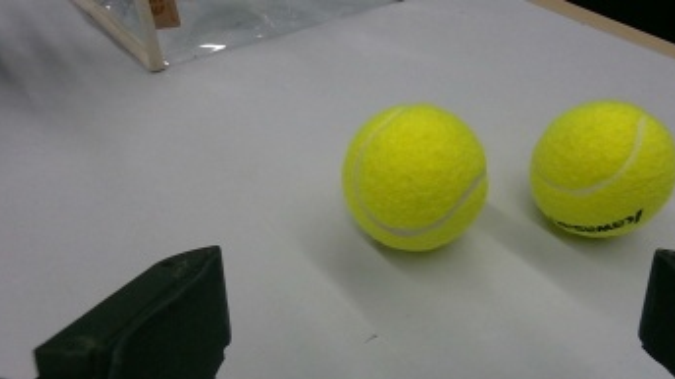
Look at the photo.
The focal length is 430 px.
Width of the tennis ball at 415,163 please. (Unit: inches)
2.4 in
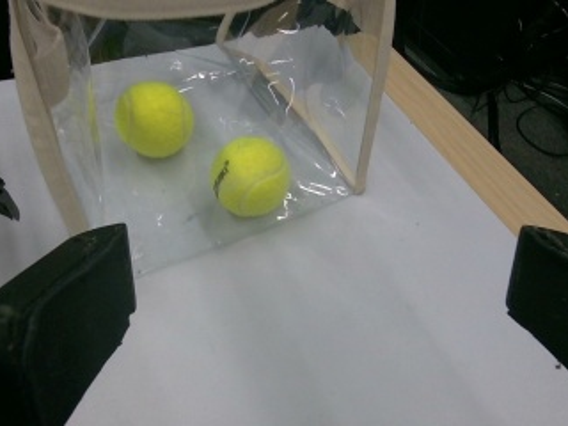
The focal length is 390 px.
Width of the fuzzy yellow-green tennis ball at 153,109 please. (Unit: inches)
2.5 in
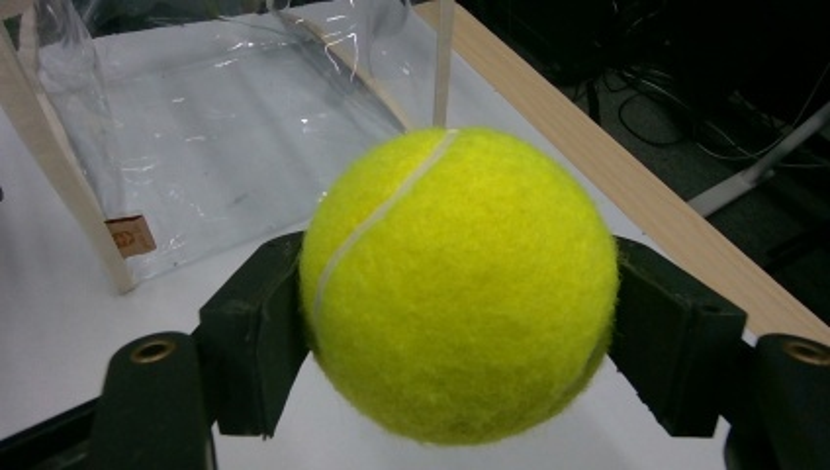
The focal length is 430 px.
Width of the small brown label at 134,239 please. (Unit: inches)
0.7 in
